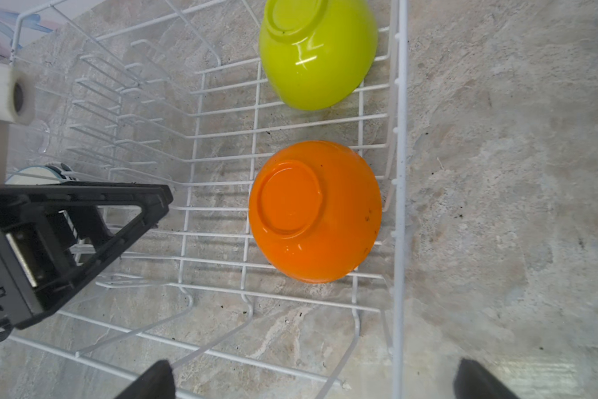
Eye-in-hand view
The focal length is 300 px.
<question>Turning the picture 90 degrees anticlockwise into portrait, which half would hold the dish rack seen at <158, 105>, the top or bottom?</question>
<answer>bottom</answer>
<question>To move the dish rack seen at <158, 105> closer to the middle of the picture, which way would it have to go, left or right?</question>
<answer>right</answer>
